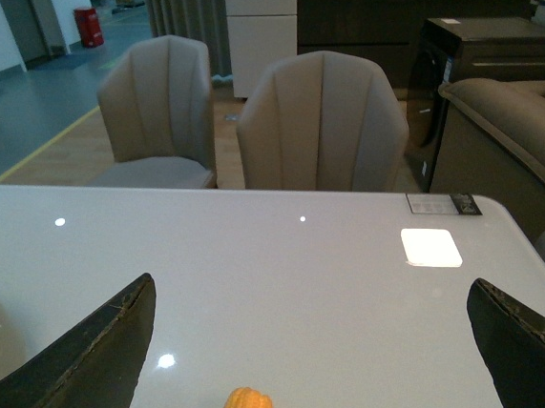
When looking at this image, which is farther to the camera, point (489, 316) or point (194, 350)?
point (194, 350)

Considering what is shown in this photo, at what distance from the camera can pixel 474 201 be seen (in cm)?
79.1

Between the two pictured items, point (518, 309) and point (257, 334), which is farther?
point (257, 334)

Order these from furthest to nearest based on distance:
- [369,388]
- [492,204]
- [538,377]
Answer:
[492,204], [369,388], [538,377]

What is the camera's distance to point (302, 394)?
1.422ft

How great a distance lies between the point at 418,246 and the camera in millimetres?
672

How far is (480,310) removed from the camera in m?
0.093

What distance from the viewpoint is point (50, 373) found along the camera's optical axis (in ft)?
0.217

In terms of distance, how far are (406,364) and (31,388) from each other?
0.488 meters

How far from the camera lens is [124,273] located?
2.071 ft

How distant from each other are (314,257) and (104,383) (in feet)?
1.934

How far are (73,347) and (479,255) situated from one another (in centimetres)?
70.1

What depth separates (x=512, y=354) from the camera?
8.2cm

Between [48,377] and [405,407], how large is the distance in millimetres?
451

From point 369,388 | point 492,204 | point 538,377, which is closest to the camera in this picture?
point 538,377

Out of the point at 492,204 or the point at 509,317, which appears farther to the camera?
the point at 492,204

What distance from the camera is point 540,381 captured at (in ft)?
0.243

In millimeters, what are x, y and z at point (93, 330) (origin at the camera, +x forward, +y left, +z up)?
(76, 36, -25)

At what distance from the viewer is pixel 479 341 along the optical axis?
95mm

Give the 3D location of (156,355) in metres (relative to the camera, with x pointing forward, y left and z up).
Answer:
(0.488, 0.149, -0.194)

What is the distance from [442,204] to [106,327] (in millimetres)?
810

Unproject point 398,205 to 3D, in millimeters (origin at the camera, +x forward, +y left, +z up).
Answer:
(794, -265, -3)

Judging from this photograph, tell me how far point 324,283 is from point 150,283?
0.526 metres
